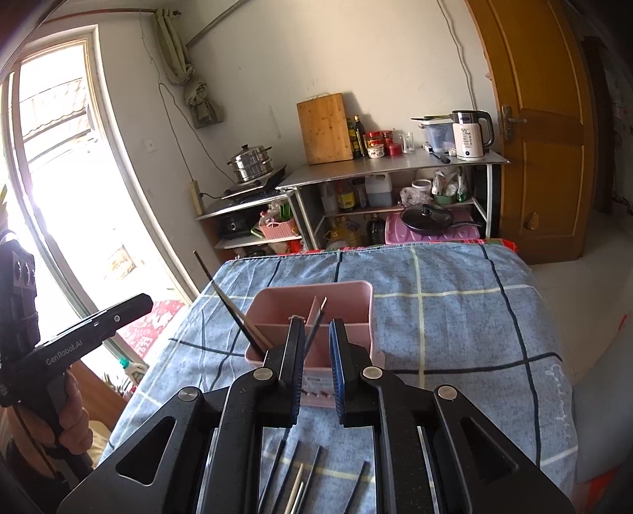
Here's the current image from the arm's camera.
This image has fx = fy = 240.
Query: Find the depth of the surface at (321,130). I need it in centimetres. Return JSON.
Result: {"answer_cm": 137}
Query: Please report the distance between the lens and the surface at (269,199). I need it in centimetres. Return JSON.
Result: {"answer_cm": 126}
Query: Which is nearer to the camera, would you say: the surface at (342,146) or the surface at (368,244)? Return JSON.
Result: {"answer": "surface at (342,146)"}
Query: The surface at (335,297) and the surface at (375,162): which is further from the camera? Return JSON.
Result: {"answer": "surface at (375,162)"}
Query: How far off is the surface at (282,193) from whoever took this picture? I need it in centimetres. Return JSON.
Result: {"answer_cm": 126}
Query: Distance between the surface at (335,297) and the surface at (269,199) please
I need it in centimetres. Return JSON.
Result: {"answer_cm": 108}
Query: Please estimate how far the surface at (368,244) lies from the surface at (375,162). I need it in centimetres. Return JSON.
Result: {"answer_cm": 65}
